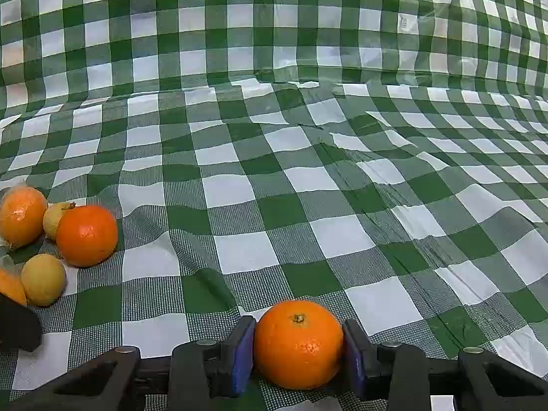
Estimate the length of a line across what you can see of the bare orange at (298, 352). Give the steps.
True size: about 3.2 cm
Edge pixels: (298, 300), (298, 388)
Apparent size = 388 - 300 = 88 px
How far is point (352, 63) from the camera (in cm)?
47.3
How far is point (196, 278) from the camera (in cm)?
19.0
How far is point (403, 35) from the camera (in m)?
0.469
